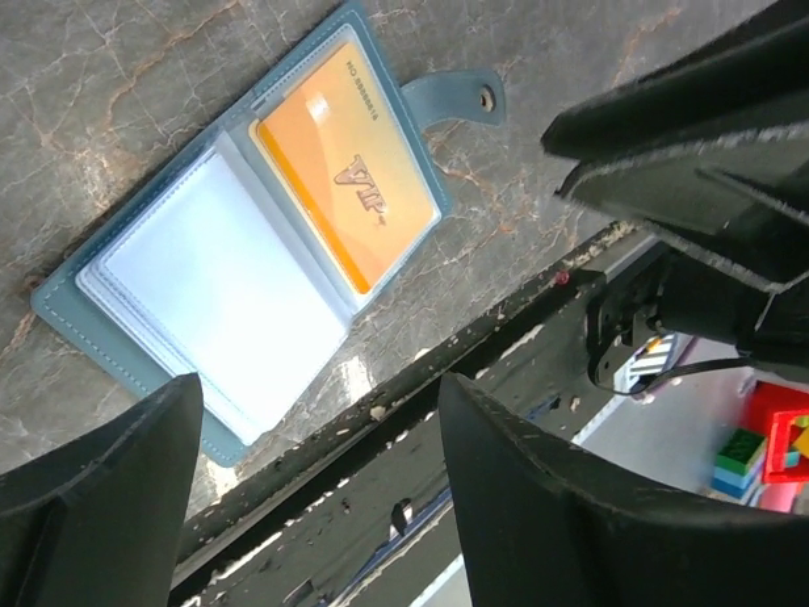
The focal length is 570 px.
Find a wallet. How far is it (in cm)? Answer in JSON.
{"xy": [218, 285], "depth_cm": 19.4}
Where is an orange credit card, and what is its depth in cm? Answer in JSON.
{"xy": [331, 141], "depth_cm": 21.4}
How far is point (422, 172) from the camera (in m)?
0.25
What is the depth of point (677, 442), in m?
0.58
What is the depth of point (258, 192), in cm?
19.8
